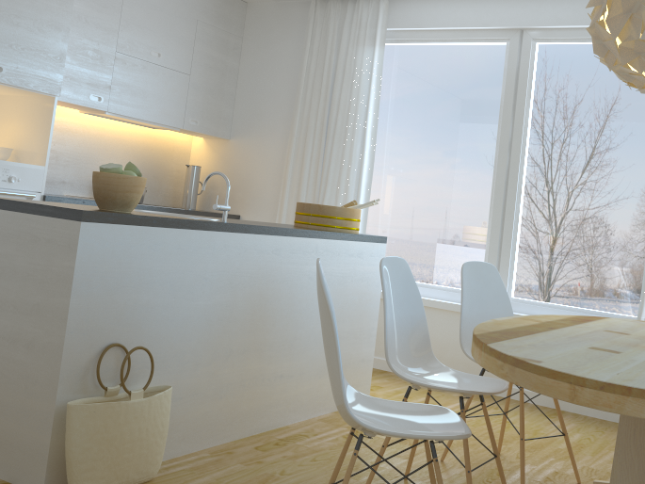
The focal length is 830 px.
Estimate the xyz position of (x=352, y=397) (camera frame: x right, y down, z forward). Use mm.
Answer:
(93, 481, 2676)

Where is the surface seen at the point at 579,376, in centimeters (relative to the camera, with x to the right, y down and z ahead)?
(61, 31, 203)

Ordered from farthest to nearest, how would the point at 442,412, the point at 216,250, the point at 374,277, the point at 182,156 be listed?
the point at 182,156
the point at 374,277
the point at 216,250
the point at 442,412

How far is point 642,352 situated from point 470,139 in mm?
3353

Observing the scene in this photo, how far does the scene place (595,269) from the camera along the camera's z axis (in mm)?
5408

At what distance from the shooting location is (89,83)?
212 inches

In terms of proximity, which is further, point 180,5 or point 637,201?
point 180,5

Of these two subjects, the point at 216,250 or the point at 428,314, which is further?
the point at 428,314

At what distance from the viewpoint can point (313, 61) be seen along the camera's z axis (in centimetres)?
633

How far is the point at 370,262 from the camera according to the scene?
4.75 m

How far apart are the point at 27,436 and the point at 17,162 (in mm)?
2596

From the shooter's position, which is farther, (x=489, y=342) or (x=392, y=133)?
(x=392, y=133)

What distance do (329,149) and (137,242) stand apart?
10.7ft

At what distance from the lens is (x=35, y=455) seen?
2880 millimetres

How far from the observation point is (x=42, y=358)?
2.88m

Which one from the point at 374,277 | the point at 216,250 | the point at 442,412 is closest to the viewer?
the point at 442,412

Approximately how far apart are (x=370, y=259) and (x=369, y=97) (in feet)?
5.73

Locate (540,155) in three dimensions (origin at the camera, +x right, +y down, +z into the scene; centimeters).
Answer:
(146, -58, 560)

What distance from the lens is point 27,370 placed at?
115 inches

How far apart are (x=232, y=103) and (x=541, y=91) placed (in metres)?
2.50

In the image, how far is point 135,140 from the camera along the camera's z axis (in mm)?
6373

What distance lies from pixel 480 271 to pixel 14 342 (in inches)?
84.5

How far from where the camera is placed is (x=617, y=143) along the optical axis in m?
5.35
